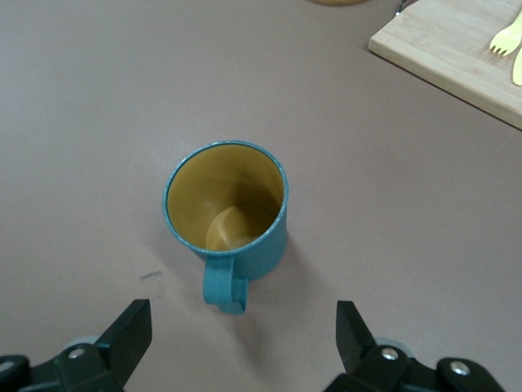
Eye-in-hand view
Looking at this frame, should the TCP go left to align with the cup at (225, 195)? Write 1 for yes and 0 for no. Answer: 1
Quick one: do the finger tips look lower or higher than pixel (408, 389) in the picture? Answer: Higher.
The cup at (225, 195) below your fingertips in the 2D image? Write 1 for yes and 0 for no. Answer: 0.
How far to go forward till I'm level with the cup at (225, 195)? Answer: 119 millimeters.
